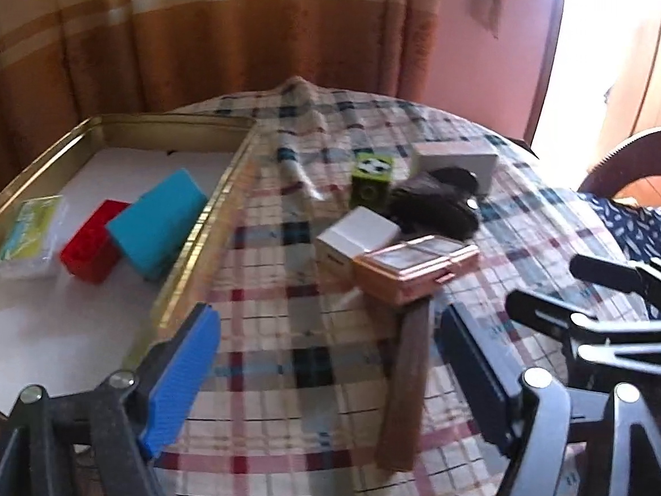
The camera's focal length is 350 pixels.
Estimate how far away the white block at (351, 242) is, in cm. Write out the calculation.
True size: about 5.3 cm
Endpoints: (322, 266), (382, 217)
Apparent size = sqrt((382 - 322)^2 + (266 - 217)^2) = 77 px
Depth = focal length * true size / apparent size = 350 * 5.3 / 77 = 24.1 cm
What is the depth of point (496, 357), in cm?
7.8
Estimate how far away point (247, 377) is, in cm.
16.8
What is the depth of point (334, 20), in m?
0.634
